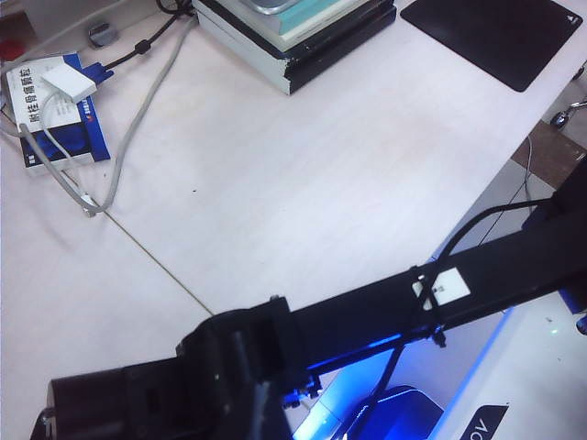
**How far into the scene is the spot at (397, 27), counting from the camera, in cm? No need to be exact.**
about 78 cm

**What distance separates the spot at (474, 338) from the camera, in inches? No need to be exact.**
about 53 in

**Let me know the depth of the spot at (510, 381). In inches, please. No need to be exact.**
about 19 in

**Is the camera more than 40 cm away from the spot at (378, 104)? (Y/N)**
Y

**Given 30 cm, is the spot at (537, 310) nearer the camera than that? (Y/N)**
N

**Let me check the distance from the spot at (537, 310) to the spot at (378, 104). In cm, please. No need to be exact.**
about 38 cm

